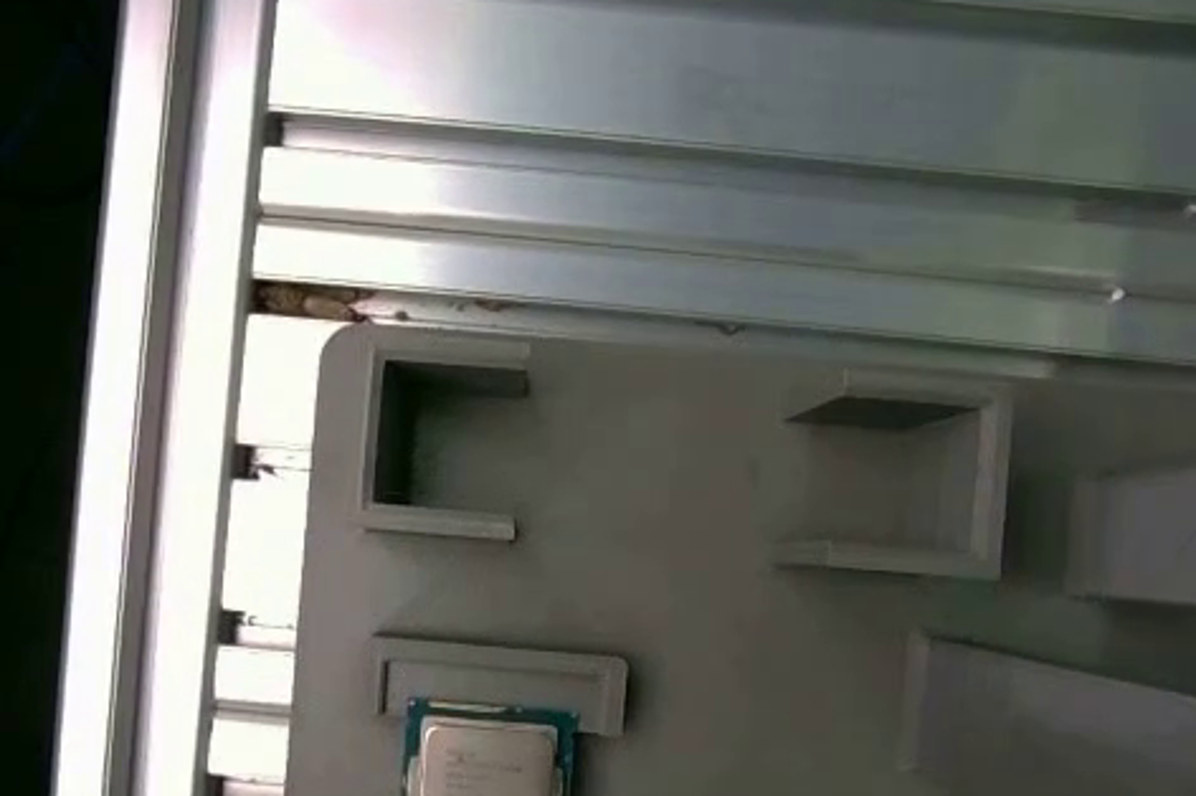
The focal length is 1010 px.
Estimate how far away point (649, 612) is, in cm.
23.1
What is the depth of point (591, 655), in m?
0.232
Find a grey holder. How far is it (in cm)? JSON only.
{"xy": [908, 447], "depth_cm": 22.5}
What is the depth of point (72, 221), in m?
1.085
